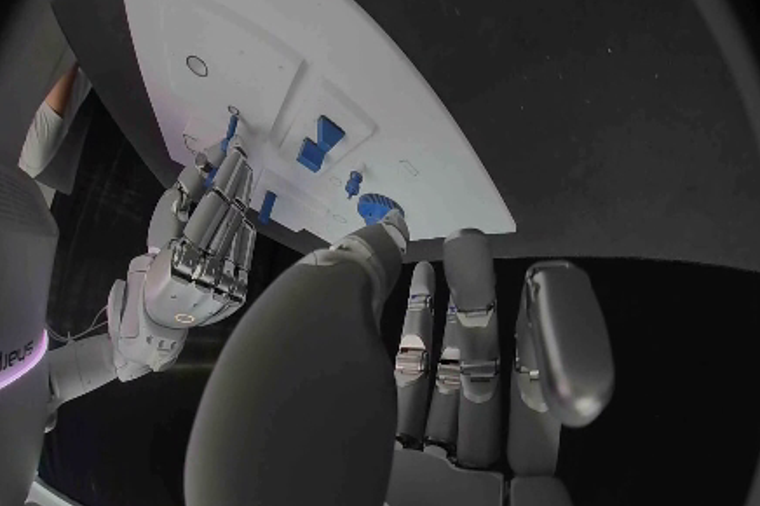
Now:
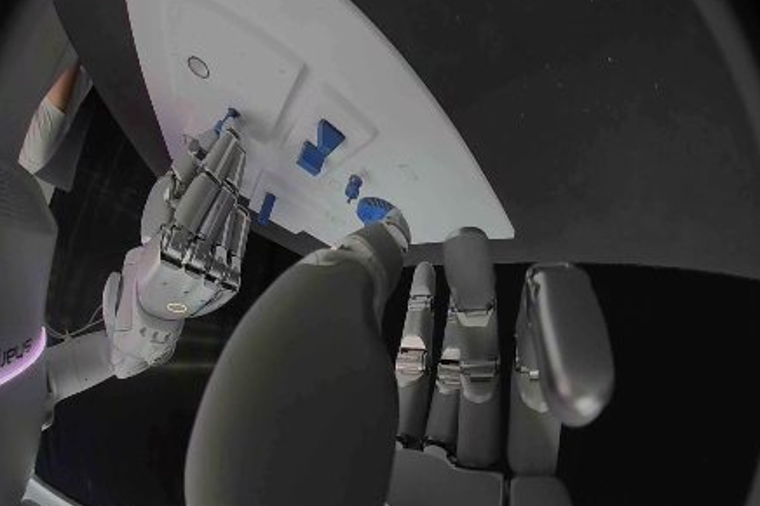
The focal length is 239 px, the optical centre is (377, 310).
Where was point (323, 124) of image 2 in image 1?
[323, 120]
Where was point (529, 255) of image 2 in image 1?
[530, 250]
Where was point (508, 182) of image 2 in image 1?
[509, 176]
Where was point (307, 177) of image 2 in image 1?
[307, 173]
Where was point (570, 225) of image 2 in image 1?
[572, 219]
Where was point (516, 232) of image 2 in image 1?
[518, 227]
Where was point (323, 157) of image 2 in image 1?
[323, 154]
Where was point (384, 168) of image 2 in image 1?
[384, 164]
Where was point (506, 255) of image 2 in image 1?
[507, 250]
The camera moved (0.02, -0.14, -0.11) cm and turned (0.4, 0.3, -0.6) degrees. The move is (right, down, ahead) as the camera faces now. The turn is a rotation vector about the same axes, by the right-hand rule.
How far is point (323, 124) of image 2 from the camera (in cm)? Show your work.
In image 1: (323, 120)
Lens distortion: too large to triangulate
Depth ≈ 16.5 cm
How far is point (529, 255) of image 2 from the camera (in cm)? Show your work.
In image 1: (530, 250)
Lens distortion: too large to triangulate
Depth ≈ 26.6 cm
